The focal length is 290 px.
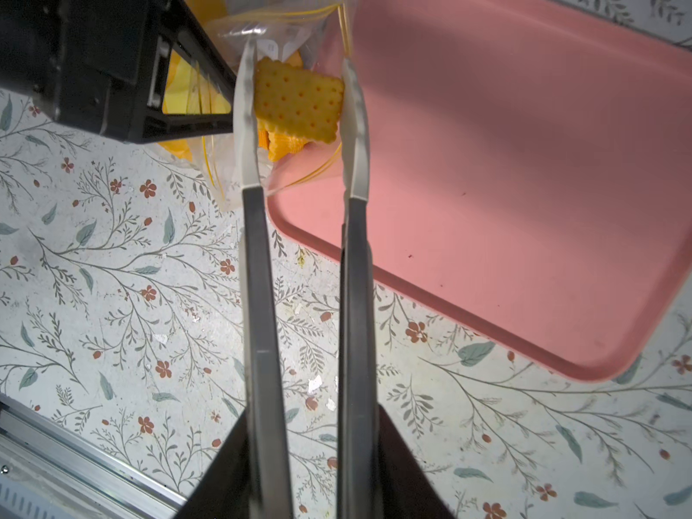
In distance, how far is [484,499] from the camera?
27.0 cm

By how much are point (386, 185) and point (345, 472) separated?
204 millimetres

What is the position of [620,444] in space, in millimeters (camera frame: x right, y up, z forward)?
(217, -137, 257)

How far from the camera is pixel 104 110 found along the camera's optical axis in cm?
10.1

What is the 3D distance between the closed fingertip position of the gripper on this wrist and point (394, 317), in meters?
0.170

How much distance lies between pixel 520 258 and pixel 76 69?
281 mm

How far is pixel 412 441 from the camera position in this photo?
0.881ft

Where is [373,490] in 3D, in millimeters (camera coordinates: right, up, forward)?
(6, -50, 69)

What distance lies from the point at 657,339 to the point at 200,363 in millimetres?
383

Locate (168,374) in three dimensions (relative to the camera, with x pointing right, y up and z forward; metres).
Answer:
(-0.180, -0.109, 0.280)

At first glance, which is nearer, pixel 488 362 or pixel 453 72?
pixel 453 72

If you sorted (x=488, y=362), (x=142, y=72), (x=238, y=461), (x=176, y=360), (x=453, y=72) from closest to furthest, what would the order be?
(x=238, y=461) < (x=142, y=72) < (x=453, y=72) < (x=488, y=362) < (x=176, y=360)

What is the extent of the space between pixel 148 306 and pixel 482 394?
31.8 centimetres

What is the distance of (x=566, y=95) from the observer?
0.230 meters

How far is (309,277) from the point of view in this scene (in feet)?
0.854

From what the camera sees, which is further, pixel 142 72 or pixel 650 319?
pixel 650 319

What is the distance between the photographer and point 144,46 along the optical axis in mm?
104

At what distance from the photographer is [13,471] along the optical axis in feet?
1.002

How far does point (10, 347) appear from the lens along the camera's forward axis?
0.290 metres

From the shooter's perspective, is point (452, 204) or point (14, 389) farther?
point (14, 389)

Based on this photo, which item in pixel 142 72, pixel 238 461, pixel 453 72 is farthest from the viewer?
pixel 453 72

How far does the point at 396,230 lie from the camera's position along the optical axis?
0.247 m

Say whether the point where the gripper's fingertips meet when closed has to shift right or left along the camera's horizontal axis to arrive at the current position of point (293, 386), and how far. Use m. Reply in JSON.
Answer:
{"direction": "left", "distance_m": 0.042}

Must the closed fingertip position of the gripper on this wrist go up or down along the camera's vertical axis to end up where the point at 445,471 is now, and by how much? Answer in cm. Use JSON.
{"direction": "down", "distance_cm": 12.5}

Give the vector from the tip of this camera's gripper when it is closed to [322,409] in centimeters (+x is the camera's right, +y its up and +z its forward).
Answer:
(-1.4, -8.1, 17.7)

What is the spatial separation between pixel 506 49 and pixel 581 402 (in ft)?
0.869

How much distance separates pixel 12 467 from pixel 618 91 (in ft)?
2.229
